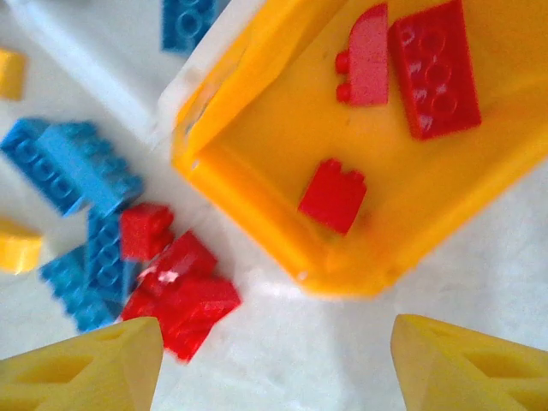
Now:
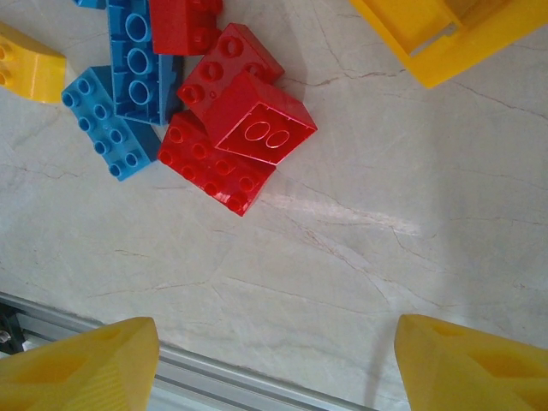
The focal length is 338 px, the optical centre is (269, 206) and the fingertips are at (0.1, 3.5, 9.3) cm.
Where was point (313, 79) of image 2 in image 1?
[239, 265]
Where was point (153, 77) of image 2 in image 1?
[119, 265]
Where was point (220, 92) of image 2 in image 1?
[172, 280]
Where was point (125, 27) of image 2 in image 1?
[99, 234]
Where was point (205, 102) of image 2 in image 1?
[160, 286]
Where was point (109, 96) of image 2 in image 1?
[81, 274]
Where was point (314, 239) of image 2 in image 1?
[245, 374]
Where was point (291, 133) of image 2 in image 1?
[224, 308]
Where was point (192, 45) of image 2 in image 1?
[151, 252]
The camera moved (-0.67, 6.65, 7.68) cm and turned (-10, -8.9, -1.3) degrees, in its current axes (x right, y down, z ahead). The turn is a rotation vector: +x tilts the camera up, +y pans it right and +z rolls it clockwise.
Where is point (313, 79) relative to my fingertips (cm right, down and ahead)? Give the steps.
Same point in image 1: (239, 265)
Lens distortion: small
Corrected for the turn = (239, 265) rotated by (10, 8.9, 1.3) degrees = (291, 205)
Parallax in y = 205 - 79 = 126 px
Pixels from centre = 205 - 206 = -1 px
Depth = (focal length * move down - pixels from centre * move ahead) / parallax = (338 * 6.65 - (-1) * 7.68) / 126 = (2247.7 - (-7.68)) / 126 = 2255.38 / 126 = 17.9 cm
Right of the camera = (x - centre x) * depth / focal length = (313 - 269) * 17.9 / 338 = 2.3 cm
Down from the camera = (y - centre y) * depth / focal length = (79 - 206) * 17.9 / 338 = -6.7 cm
From the fingertips = (right, down, depth) - fingertips = (2.3, -6.7, 17.9) - (0.1, 3.5, 9.3) = (2.2, -10.2, 8.6) cm
Between the fingers? no
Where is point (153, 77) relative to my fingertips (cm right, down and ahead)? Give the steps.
Same point in image 1: (119, 265)
Lens distortion: small
Corrected for the turn = (119, 265) rotated by (10, 8.9, 1.3) degrees = (179, 201)
Parallax in y = 201 - 77 = 124 px
Pixels from centre = 201 - 206 = -5 px
Depth = (focal length * move down - pixels from centre * move ahead) / parallax = (338 * 6.65 - (-5) * 7.68) / 124 = (2247.7 - (-38.4)) / 124 = 2286.1 / 124 = 18.4 cm
Right of the camera = (x - centre x) * depth / focal length = (153 - 269) * 18.4 / 338 = -6.3 cm
Down from the camera = (y - centre y) * depth / focal length = (77 - 206) * 18.4 / 338 = -7.0 cm
From the fingertips = (right, down, depth) - fingertips = (-6.3, -7.0, 18.4) - (0.1, 3.5, 9.3) = (-6.4, -10.5, 9.1) cm
Between the fingers? no
